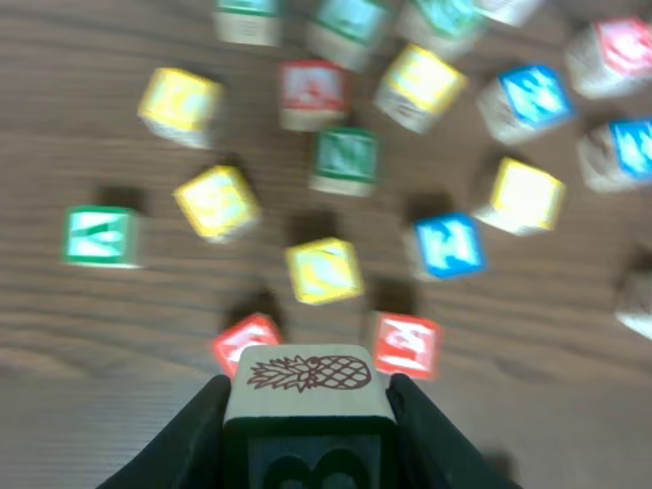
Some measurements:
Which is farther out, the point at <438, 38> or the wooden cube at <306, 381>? The point at <438, 38>.
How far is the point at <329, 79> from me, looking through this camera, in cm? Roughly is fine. 25 cm.
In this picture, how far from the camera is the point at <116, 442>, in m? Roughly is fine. 0.24 m.
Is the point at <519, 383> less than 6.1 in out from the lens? No.
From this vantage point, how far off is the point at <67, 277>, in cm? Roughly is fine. 25 cm.
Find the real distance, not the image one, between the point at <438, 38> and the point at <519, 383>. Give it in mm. 209 mm.
